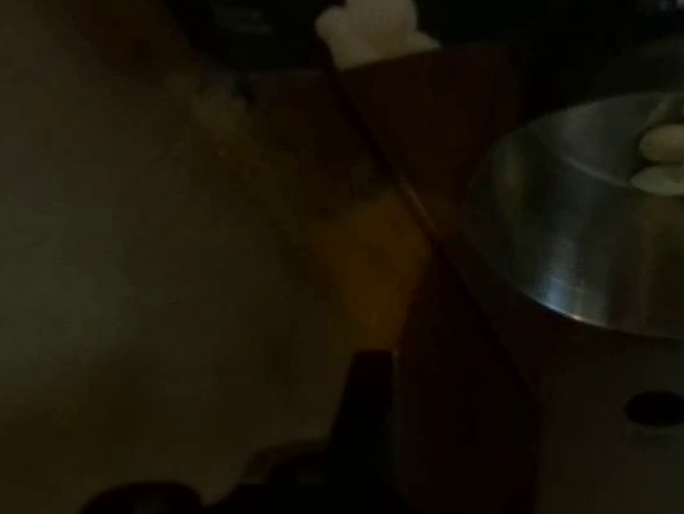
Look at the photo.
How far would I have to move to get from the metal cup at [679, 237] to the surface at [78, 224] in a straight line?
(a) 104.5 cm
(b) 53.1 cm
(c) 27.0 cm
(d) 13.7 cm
d
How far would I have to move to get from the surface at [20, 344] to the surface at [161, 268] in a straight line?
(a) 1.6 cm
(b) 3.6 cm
b
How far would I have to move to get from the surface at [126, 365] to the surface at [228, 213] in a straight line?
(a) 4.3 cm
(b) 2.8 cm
a
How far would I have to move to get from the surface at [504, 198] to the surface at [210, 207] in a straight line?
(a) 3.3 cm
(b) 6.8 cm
b
